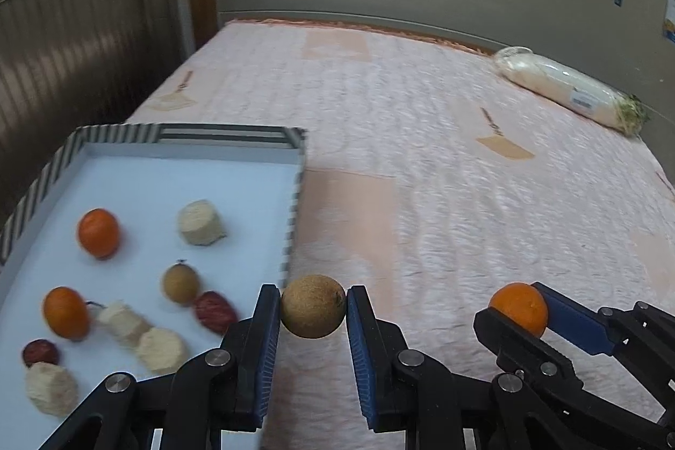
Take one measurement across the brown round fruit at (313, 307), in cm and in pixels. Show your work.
Physical size ≈ 2.2 cm
Opposite edges: (313, 275), (313, 338)
Apparent size = 338 - 275 = 63 px
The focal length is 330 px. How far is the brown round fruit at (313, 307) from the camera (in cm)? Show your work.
Distance = focal length × physical size / apparent size = 330 × 2.2 / 63 = 11.5 cm
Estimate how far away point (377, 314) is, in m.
0.19
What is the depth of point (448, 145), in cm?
30.6
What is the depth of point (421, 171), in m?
0.28
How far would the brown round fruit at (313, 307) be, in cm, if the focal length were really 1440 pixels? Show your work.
Distance = focal length × physical size / apparent size = 1440 × 2.2 / 63 = 50.3 cm
